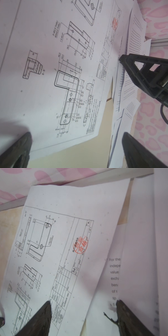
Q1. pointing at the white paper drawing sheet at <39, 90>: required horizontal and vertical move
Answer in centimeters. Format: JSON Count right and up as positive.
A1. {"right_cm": -3.7, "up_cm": 3.8}

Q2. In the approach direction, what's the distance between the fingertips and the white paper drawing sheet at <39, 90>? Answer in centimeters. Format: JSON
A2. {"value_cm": 2.4}

